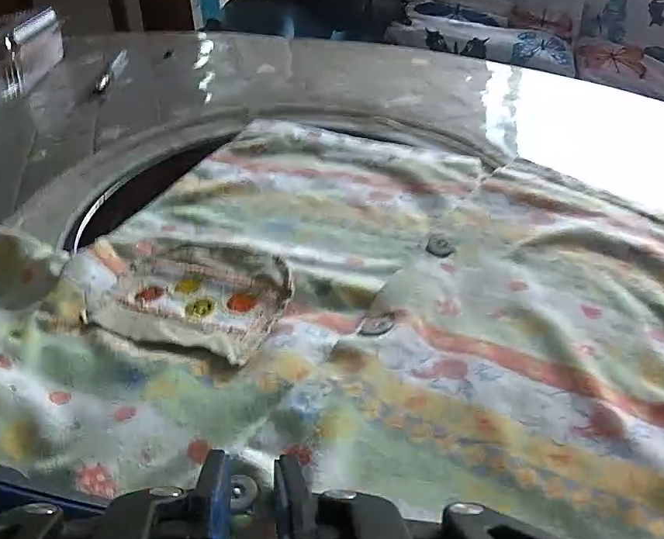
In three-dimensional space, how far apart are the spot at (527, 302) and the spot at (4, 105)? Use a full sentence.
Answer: The distance separating the spot at (527, 302) and the spot at (4, 105) is roughly 53.4 cm.
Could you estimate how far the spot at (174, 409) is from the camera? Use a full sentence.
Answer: The camera is separated from the spot at (174, 409) by 19.3 cm.
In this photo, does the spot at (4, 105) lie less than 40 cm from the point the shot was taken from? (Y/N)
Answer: N.
